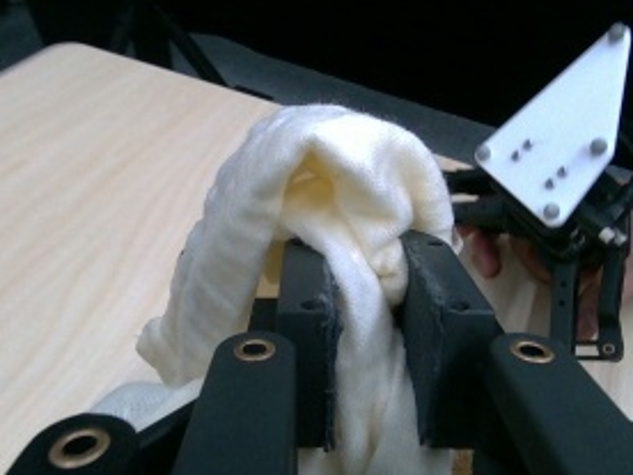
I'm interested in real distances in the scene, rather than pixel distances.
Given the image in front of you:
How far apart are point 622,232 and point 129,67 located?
0.451 metres

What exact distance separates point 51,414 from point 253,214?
0.728 ft

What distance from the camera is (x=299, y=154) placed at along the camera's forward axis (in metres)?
0.094

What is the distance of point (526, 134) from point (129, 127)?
32.7 cm

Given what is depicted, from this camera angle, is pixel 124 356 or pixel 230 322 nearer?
pixel 230 322

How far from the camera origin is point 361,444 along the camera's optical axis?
87 millimetres

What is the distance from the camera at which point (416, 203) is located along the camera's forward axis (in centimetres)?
11.0

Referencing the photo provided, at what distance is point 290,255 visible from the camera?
95 mm

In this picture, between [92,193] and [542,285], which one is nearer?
[542,285]

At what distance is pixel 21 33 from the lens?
72.88 inches

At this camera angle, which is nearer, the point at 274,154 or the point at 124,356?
the point at 274,154

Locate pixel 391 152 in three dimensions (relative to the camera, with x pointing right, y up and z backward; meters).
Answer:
(0.015, 0.017, -0.102)

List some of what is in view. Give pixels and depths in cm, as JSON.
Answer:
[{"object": "cream cloth", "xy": [338, 196], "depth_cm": 9.8}]

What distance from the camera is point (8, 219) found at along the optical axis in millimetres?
344

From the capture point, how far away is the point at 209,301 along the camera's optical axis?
11.9 centimetres

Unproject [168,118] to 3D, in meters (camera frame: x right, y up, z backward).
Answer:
(-0.130, 0.105, -0.438)

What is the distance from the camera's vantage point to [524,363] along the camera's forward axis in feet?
0.223

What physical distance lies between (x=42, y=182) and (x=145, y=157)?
7.7 cm
